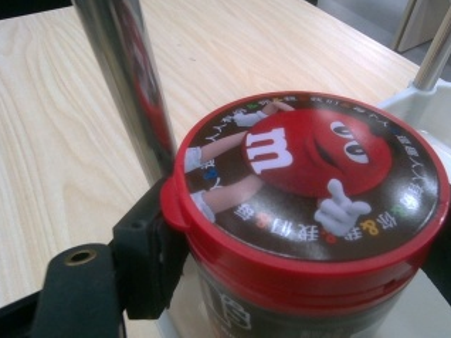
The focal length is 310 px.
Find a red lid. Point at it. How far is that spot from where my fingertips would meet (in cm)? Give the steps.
Where the fingertips would meet: at (293, 191), depth: about 11.2 cm
Red lid: at (305, 192), depth: about 6.9 cm
Forward = object depth - fingertip depth = 6.9 - 11.2 = -4.3 cm
Right of the fingertips: about -0.1 cm
Down from the fingertips: about -0.3 cm
Straight-line distance = sqrt(forward^2 + right^2 + down^2) = sqrt((-4.3)^2 + (-0.1)^2 + (-0.3)^2) = 4.3 cm
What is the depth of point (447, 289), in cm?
7.8
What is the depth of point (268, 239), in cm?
6.0
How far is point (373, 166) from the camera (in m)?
0.077
